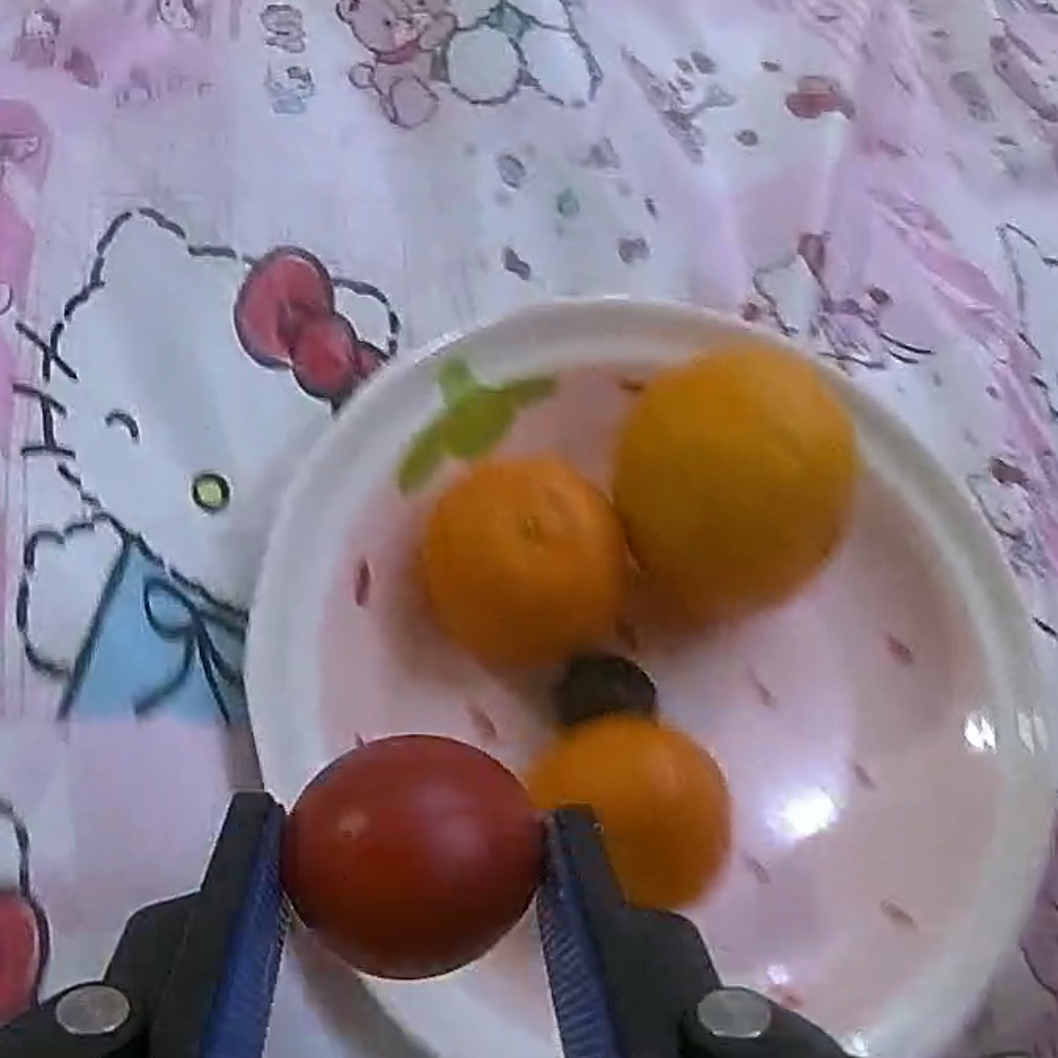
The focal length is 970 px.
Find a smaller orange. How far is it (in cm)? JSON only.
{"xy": [525, 558], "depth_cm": 19.5}
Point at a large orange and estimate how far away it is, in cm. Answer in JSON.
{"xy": [734, 484], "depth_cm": 19.2}
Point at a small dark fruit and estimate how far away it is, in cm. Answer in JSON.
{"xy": [604, 689], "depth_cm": 20.1}
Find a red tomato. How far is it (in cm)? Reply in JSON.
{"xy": [411, 859], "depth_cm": 10.8}
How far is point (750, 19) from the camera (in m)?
0.335
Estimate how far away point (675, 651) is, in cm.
22.8
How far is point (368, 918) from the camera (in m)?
0.108
